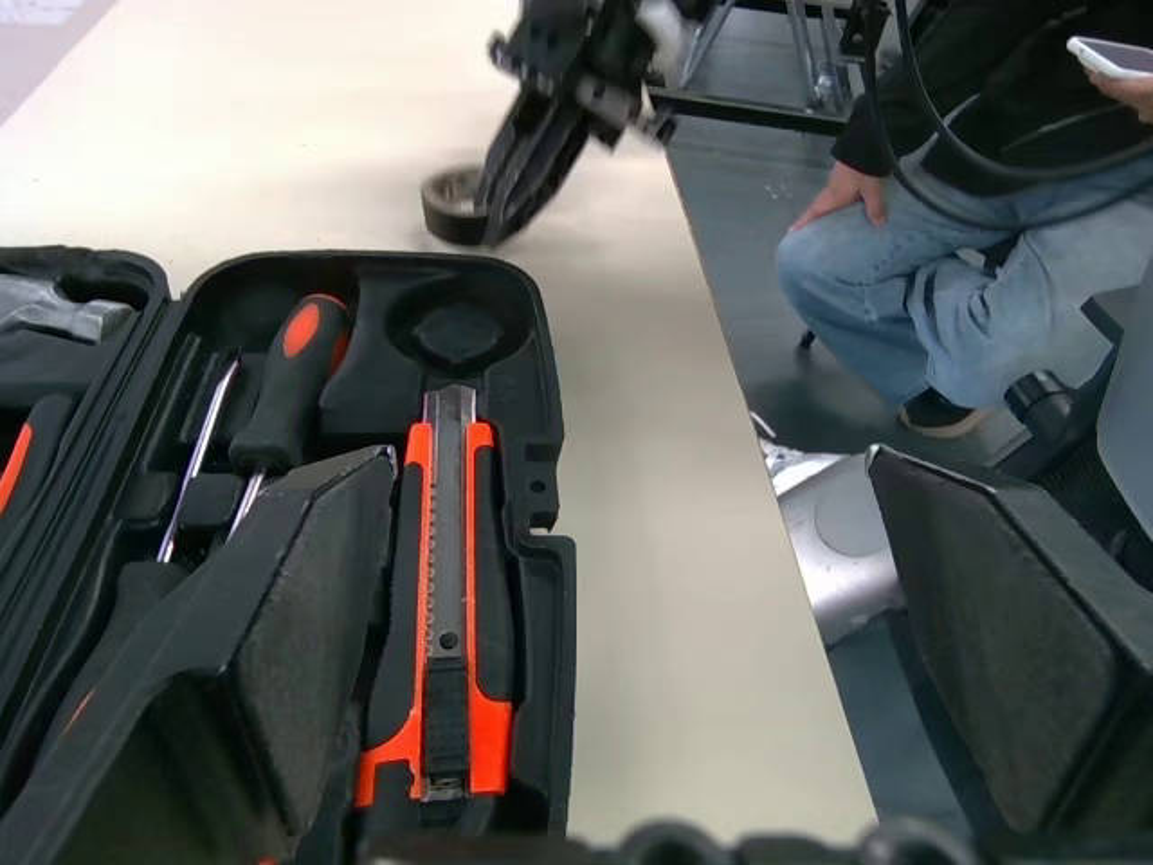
Please tell me the depth of the orange-black utility knife near (438, 734) as seen from the camera.
18.4 centimeters
Give me a length estimate for the orange-black utility knife near (438, 734).
12.5 centimeters
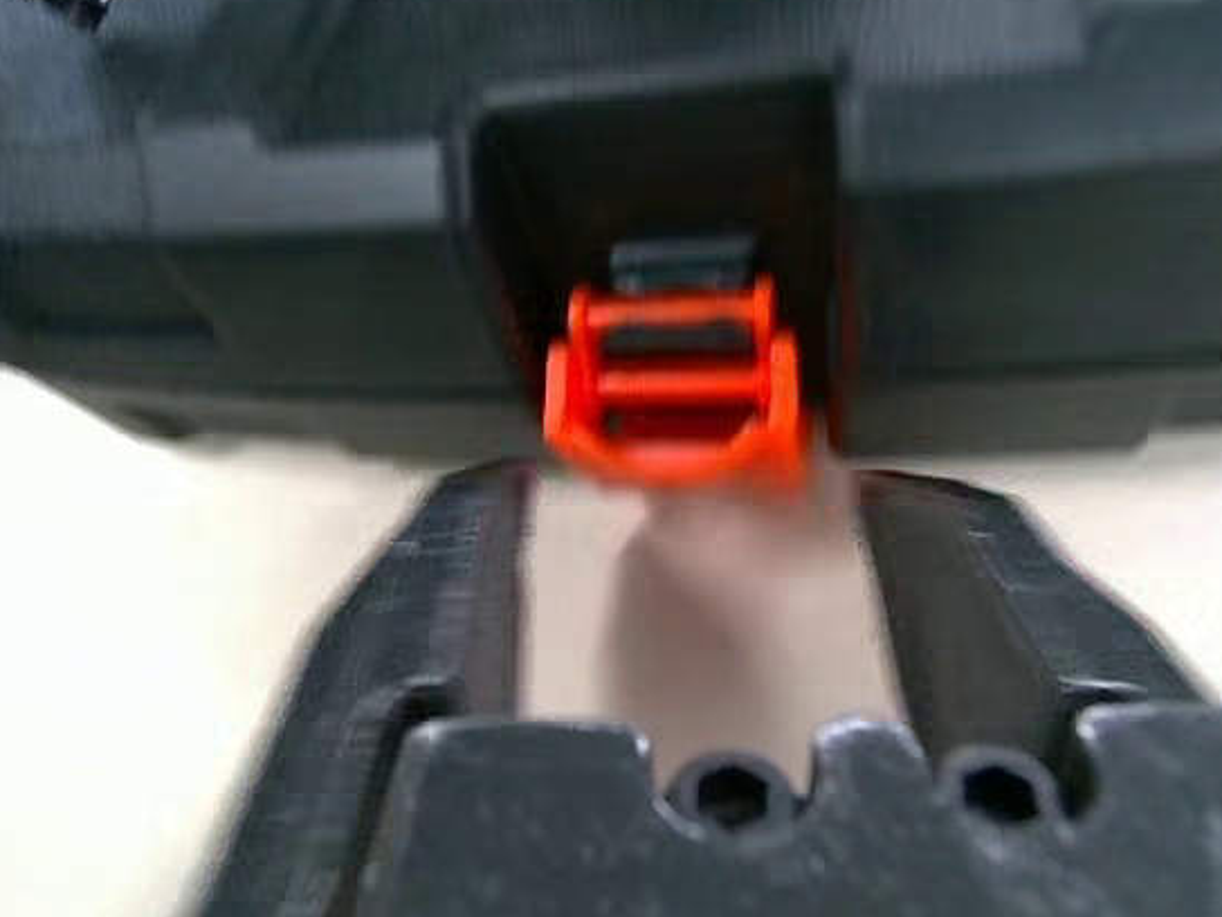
Please tell me the depth of the orange plastic latch as seen from the camera.
10.6 centimeters
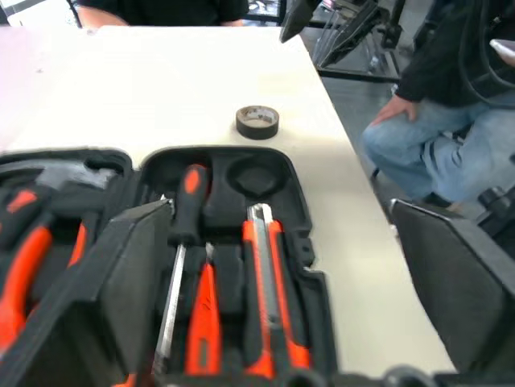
Please tell me the depth of the small dark tape roll near (256, 121) as seen from the camera.
38.5 centimeters
